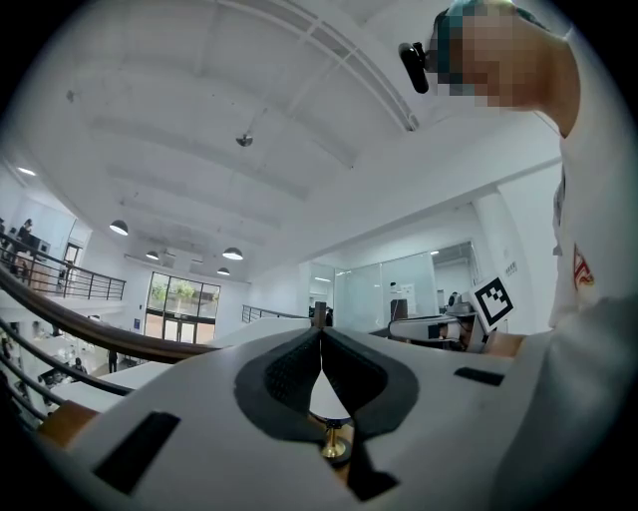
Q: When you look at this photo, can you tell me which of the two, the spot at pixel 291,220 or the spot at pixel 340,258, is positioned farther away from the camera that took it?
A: the spot at pixel 340,258
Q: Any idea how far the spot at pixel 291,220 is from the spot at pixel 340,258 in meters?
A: 1.83 metres
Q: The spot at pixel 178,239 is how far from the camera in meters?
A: 4.45 metres
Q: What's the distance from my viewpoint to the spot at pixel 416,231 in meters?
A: 3.04 metres
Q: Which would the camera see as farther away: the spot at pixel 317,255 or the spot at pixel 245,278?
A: the spot at pixel 245,278
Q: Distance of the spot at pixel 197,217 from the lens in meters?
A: 3.87 metres
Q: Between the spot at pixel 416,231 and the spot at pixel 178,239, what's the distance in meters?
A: 7.64 metres
